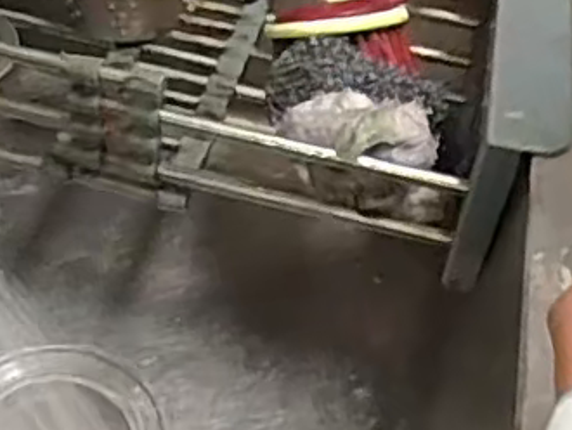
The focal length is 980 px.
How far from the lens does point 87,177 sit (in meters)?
0.461

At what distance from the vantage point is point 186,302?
0.558 meters

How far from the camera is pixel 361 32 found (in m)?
0.488

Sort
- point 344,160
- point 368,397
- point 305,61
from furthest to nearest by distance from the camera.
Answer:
1. point 368,397
2. point 305,61
3. point 344,160

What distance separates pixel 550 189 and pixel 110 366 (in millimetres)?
257

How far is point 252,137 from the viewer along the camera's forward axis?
1.397 ft

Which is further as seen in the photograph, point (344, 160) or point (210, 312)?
point (210, 312)

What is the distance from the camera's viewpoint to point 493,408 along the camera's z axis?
1.684 ft

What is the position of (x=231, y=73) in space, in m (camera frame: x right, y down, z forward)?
(-0.030, -0.077, 0.526)

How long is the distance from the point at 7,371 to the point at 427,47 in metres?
0.296

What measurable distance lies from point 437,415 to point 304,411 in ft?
0.226

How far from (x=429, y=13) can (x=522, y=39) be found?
0.128 metres

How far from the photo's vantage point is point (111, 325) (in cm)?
53.9

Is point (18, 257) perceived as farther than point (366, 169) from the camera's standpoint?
Yes

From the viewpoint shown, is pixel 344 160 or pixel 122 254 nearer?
pixel 344 160

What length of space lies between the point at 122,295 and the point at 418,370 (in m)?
0.169

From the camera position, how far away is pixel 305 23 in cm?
49.2

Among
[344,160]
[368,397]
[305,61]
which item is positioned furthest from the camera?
[368,397]

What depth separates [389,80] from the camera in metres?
0.471

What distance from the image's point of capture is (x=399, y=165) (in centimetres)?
42.1

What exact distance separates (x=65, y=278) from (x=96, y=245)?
0.094ft

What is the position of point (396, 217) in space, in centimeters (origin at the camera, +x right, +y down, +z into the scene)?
(5.0, 0.1, 44.4)

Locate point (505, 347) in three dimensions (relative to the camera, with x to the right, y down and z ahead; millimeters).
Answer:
(114, 69, 522)
